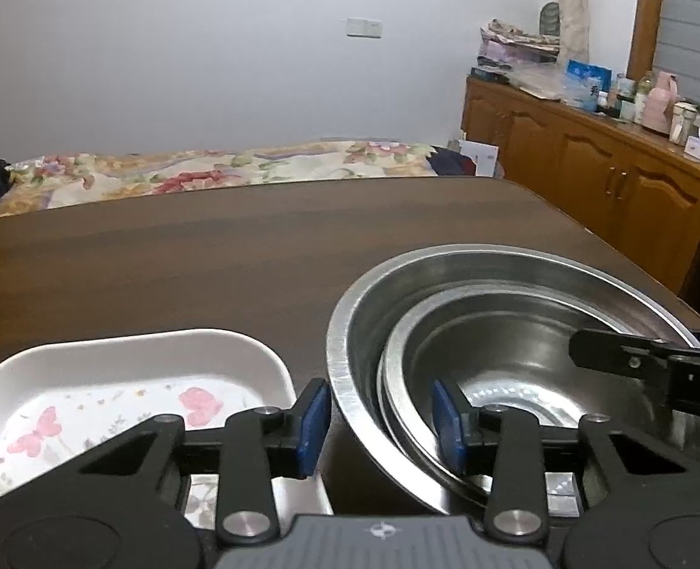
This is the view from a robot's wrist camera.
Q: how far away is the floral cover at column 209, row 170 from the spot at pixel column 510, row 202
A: Approx. 103.3 centimeters.
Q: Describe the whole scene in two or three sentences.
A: A black gripper reaches over a dark brown table holding a white tray with pink butterflies and two nested metal bowls. Behind the table is a floral fabric surface against a plain pale wall. On the right, a wooden cabinet is topped with bags, bottles and other clutter.
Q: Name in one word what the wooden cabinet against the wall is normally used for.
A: Storage
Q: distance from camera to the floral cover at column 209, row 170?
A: Approx. 128.1 centimeters.
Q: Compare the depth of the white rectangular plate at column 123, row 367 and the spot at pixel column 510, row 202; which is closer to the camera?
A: The white rectangular plate at column 123, row 367.
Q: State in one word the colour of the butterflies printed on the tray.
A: Pink
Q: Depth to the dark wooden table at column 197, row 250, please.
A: Approx. 33.4 centimeters.
